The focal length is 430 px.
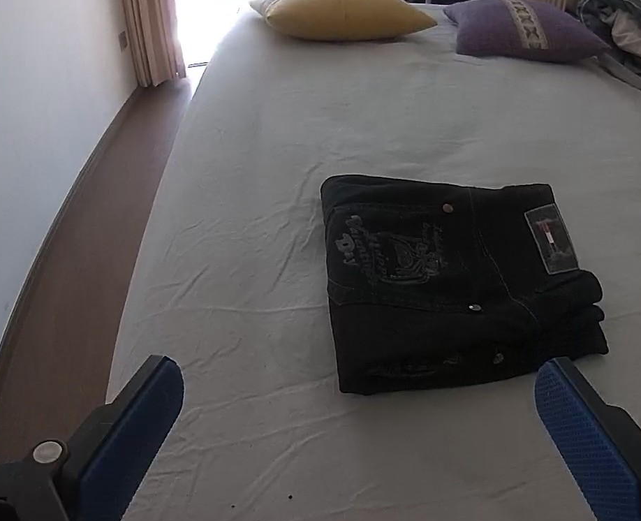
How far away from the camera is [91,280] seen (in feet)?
4.128

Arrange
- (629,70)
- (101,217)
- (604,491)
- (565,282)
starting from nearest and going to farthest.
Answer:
(604,491)
(565,282)
(629,70)
(101,217)

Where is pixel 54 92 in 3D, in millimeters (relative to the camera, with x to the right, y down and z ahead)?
(-1006, -599, 1299)

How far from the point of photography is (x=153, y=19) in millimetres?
1932

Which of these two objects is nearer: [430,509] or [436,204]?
[430,509]

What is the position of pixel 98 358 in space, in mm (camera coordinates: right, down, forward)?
(-614, 273, 1058)

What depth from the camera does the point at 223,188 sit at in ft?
1.684

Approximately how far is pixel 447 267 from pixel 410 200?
0.084m

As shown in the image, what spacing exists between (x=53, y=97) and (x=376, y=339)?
62.26 inches

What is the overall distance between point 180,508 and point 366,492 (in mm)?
126

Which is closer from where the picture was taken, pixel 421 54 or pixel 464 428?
pixel 464 428

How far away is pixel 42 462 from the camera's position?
65 mm

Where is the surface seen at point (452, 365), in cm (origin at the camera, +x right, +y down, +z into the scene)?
(9.0, 7.3, 28.3)

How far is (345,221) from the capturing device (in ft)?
1.211

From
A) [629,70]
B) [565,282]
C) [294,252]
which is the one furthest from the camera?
[629,70]

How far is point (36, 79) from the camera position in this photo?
116.8 centimetres

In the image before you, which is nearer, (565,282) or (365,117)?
(565,282)

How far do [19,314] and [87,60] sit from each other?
109.7 cm

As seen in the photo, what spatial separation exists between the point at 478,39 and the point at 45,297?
4.840 ft

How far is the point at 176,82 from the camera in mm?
2254

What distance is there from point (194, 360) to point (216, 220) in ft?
0.599

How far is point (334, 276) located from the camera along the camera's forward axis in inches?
13.04

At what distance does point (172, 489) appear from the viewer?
0.853 feet
